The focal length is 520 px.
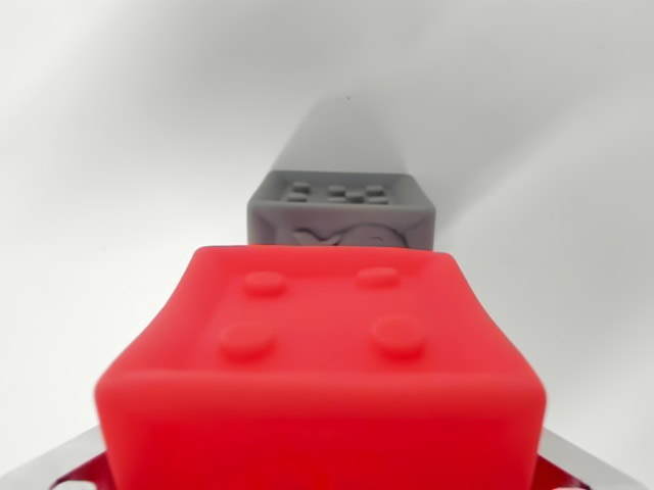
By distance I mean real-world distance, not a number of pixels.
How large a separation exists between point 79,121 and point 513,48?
154 mm

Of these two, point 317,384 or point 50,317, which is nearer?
point 317,384

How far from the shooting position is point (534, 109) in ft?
0.604

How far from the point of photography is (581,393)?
8.71 inches

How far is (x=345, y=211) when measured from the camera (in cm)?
14.4

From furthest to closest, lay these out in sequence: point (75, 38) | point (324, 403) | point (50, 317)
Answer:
point (50, 317)
point (75, 38)
point (324, 403)

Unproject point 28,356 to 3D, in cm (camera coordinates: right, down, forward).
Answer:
(-12.7, 4.6, 21.5)

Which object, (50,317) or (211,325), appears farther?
(50,317)

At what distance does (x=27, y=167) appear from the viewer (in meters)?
0.190

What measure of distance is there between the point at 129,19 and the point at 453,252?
0.464ft

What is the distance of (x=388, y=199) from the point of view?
0.156 meters

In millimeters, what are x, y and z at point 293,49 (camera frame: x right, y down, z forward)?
(-15, -67, 178)

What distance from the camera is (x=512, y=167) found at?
0.191 m

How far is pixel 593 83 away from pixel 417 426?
160 millimetres

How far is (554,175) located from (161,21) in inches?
5.83

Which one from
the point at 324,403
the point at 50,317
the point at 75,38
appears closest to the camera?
the point at 324,403

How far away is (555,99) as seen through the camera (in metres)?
0.183

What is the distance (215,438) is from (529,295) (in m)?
0.167

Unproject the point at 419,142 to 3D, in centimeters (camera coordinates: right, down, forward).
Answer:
(3.0, -3.8, 18.8)

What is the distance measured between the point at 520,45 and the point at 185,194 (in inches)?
5.11

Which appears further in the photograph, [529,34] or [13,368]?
[13,368]

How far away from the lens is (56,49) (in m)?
0.177

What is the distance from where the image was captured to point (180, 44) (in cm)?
17.7
